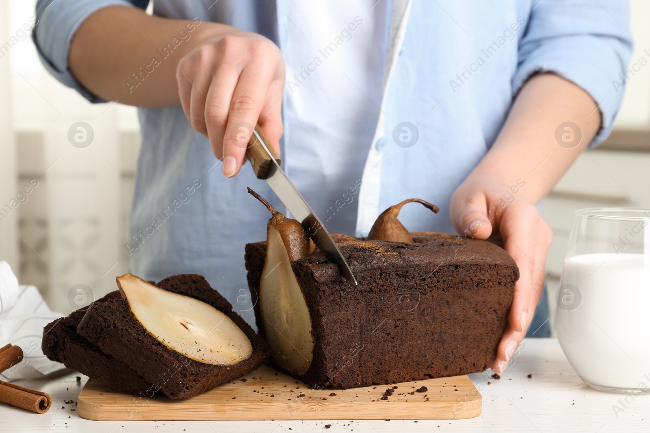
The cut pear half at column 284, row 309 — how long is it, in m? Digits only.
0.095
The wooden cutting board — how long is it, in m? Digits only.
0.235
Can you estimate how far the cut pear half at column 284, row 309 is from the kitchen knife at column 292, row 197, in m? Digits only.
0.072
